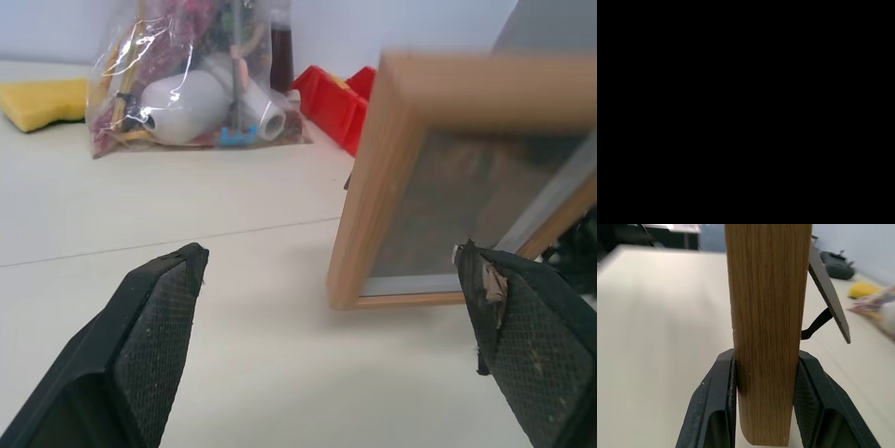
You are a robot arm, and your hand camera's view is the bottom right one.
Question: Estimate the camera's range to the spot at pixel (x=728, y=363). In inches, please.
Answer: 3.1 in

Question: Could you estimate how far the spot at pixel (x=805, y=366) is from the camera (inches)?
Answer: 2.9 in

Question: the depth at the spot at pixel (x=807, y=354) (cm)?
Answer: 8.3 cm

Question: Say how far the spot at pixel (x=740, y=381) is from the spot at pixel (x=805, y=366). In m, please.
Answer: 0.029 m

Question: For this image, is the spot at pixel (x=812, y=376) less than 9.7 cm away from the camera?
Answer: yes

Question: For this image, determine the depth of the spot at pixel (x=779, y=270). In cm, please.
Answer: 6.5 cm

